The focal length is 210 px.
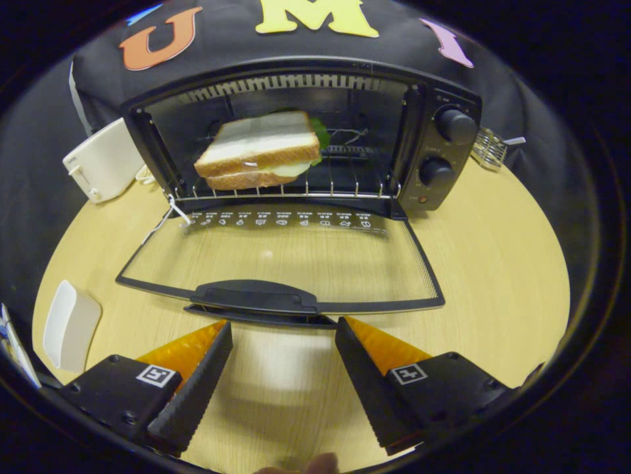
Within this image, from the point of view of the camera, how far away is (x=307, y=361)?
0.139 m

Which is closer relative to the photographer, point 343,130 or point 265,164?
point 265,164

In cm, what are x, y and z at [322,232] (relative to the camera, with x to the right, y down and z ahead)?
(0.8, -0.6, 22.6)

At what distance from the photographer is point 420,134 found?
0.145 meters

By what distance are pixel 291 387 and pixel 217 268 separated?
0.465 ft

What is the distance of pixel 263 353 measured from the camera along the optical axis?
0.140 meters

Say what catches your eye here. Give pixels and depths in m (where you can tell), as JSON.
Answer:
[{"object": "wire rack", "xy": [318, 187]}, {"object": "white toaster", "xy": [104, 160]}, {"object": "handle", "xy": [256, 297], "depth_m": 0.134}, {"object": "small wire basket", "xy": [489, 148]}, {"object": "white dish", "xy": [70, 326]}, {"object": "wooden table", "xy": [489, 263]}]

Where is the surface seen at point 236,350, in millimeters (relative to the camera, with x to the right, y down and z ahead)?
(-60, 106, 138)

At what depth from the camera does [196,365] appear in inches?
2.86

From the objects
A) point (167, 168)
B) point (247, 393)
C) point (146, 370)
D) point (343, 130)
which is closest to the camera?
point (146, 370)

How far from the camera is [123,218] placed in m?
0.223

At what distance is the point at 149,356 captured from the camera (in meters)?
0.066

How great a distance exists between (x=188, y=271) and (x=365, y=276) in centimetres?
17.2

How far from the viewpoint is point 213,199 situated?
221 millimetres

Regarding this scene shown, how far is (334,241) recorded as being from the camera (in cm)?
21.9

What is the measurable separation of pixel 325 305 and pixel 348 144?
0.255 m

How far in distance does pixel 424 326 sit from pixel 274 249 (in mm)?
174
